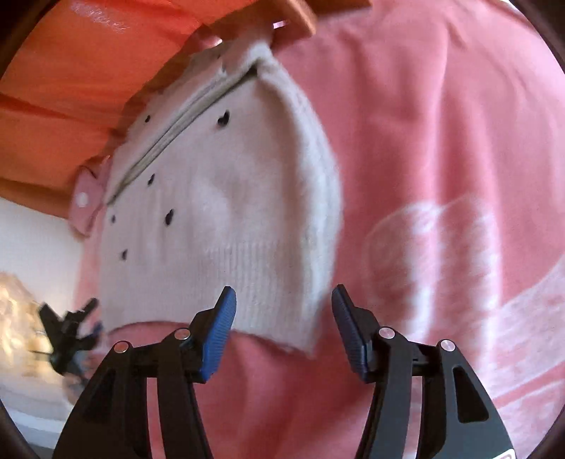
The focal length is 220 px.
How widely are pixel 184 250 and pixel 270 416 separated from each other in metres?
0.165

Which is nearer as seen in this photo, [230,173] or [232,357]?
[232,357]

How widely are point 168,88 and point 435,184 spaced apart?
23.57 inches

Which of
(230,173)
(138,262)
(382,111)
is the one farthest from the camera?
(138,262)

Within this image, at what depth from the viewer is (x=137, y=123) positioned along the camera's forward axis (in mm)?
435

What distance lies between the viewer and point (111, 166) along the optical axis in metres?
0.497

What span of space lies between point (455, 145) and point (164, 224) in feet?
0.962

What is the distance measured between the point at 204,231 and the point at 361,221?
132 mm

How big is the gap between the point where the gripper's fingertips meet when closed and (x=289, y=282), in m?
0.009

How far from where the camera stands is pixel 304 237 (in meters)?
0.135

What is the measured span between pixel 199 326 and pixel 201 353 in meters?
0.015

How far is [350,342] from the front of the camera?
0.078 metres

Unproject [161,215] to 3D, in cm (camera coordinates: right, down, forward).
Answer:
(-15.5, -2.4, 24.4)

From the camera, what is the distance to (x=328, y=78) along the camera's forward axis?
17.7 cm

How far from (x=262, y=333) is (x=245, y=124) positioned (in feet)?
0.619

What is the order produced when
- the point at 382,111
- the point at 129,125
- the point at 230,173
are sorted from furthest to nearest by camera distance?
the point at 129,125
the point at 230,173
the point at 382,111

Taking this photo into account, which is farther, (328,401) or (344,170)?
(344,170)

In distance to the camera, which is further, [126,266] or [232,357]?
[126,266]

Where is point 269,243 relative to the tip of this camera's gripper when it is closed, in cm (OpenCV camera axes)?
(-1.0, -3.0, 2.1)

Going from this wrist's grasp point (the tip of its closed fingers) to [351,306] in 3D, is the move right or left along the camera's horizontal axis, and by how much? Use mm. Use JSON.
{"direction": "right", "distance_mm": 29}

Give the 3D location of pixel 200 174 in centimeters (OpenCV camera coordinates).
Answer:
(-8.8, -6.4, 21.5)

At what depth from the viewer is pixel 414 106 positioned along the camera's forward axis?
12.4 cm

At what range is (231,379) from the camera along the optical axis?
0.137 meters

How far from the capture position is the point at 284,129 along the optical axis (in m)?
0.165

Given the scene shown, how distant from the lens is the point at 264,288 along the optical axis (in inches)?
5.65

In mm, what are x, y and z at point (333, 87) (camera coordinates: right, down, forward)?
(48, -141, 170)

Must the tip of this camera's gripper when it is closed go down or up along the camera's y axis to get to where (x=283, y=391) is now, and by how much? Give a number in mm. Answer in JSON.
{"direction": "down", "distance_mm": 67}
